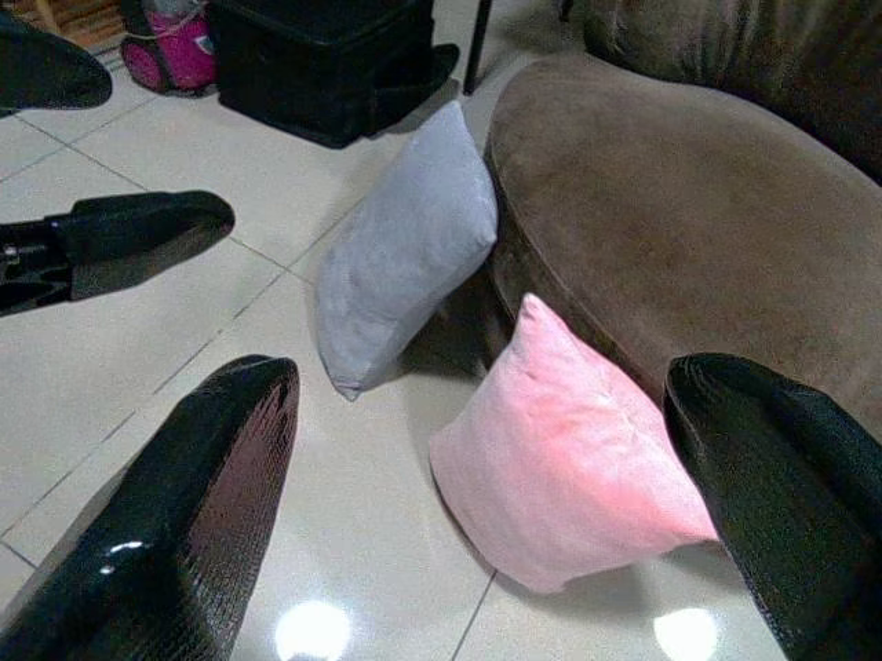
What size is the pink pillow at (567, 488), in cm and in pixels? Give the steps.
True size ≈ 23.7 cm
Opposite edges: (502, 352), (606, 569)
Size in pixels = sqrt((606 - 502)^2 + (569 - 352)^2) = 241 px
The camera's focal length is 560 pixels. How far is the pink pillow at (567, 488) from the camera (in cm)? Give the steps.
Depth = focal length * true size / size in pixels = 560 * 23.7 / 241 = 55.1 cm
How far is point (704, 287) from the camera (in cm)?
57.0
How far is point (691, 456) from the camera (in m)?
0.10
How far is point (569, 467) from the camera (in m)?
0.51
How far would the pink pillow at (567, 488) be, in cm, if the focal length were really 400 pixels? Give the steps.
Depth = focal length * true size / size in pixels = 400 * 23.7 / 241 = 39.3 cm
